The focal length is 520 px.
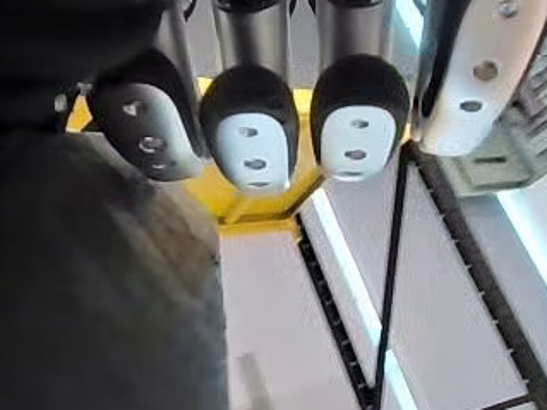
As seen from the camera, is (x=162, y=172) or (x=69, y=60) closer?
(x=69, y=60)

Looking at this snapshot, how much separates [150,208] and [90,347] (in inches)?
1.12

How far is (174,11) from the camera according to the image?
0.08 meters

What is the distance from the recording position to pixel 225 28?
98 millimetres

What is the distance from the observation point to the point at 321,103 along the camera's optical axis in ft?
0.33

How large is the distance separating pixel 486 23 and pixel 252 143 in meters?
0.05

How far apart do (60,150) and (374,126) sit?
0.183 feet

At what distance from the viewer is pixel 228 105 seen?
94 mm

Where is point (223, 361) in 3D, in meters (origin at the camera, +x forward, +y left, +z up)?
(0.100, 0.009, -0.030)

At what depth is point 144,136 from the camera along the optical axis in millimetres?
94

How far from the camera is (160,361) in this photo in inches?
3.27

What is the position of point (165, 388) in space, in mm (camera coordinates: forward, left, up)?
(82, 17, -28)

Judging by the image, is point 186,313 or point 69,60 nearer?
point 69,60

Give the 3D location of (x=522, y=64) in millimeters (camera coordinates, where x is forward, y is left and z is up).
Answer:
(80, -39, 22)

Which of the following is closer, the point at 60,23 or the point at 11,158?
the point at 60,23

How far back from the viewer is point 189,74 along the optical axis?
92 millimetres

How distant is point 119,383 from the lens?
7.7cm

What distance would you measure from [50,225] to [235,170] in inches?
1.60

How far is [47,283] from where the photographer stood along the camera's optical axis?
0.07m

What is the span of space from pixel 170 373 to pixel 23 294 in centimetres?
2.6

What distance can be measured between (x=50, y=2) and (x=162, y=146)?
0.137 ft
